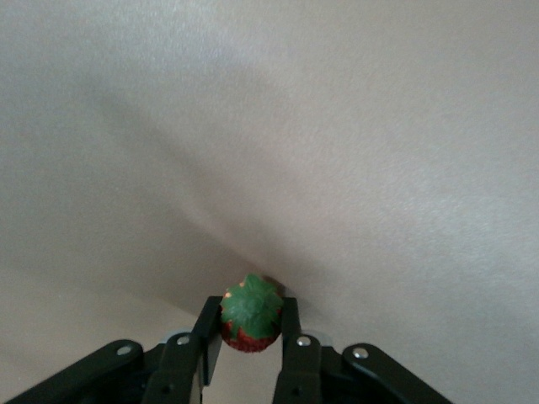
For the strawberry at [251, 305], the width is 2.5 centimeters.
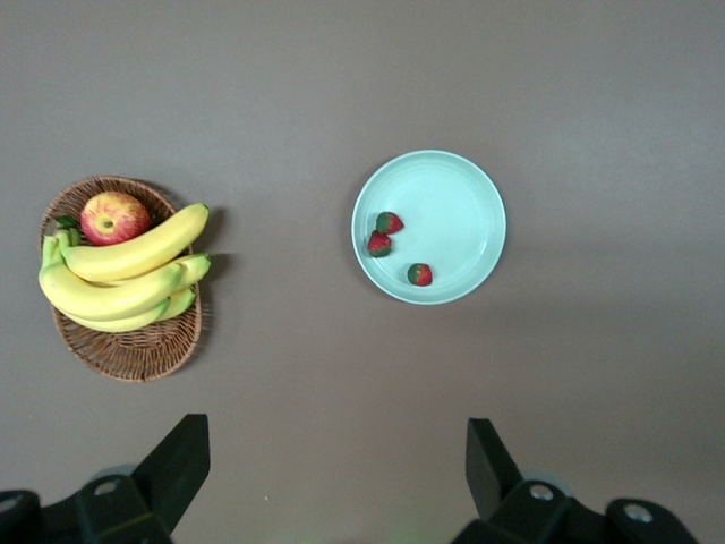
For the mint-green plate at [446, 201], the width is 19.9 centimeters.
